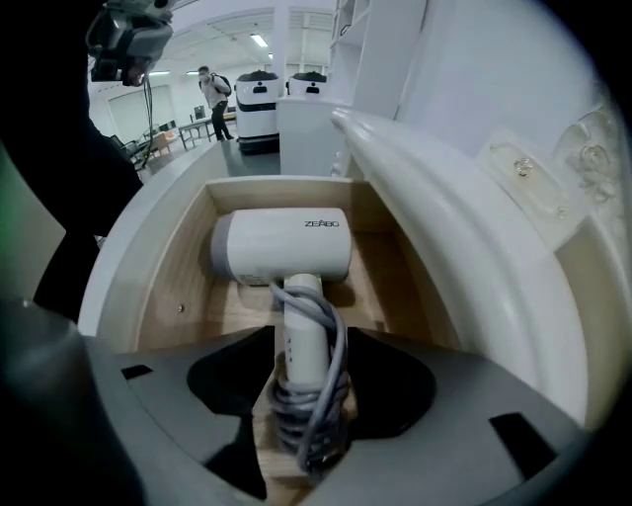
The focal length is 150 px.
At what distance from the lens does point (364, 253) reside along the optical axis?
0.601ft

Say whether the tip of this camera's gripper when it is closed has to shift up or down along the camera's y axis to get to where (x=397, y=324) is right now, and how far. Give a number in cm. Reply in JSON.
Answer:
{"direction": "down", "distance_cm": 2.2}

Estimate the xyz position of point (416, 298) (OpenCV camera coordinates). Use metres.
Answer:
(0.120, 0.053, 0.151)

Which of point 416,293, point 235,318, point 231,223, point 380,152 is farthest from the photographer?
point 416,293

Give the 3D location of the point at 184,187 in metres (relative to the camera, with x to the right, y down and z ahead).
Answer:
(-0.115, -0.059, 0.101)

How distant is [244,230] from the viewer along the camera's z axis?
10.4 cm

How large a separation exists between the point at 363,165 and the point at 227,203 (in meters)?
0.15

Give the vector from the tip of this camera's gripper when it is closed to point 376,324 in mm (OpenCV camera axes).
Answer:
(71, 19, 31)

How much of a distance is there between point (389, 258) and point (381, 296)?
5.5cm

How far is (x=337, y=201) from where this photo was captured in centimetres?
16.6

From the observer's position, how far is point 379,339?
0.07m

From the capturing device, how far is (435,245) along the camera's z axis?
5.1cm

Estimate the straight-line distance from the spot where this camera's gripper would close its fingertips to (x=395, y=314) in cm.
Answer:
10.2

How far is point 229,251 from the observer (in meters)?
0.10

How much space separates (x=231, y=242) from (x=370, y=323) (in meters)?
0.15

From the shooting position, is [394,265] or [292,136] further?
[292,136]

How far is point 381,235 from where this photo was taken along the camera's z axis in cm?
20.1

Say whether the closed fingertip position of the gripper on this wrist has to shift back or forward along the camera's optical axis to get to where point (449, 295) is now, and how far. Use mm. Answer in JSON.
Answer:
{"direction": "back", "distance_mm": 61}

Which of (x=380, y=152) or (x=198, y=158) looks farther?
(x=198, y=158)

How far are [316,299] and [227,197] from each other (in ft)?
0.47

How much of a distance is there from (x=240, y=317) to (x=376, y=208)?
0.20m

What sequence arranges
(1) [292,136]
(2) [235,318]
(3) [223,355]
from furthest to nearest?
(1) [292,136] > (2) [235,318] > (3) [223,355]

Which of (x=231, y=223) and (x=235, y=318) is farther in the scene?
(x=235, y=318)

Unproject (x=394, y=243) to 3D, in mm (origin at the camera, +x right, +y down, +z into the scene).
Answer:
(113, -14, 194)

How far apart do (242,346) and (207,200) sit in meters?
0.15

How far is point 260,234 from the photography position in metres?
0.10

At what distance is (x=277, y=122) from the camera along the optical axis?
616 millimetres
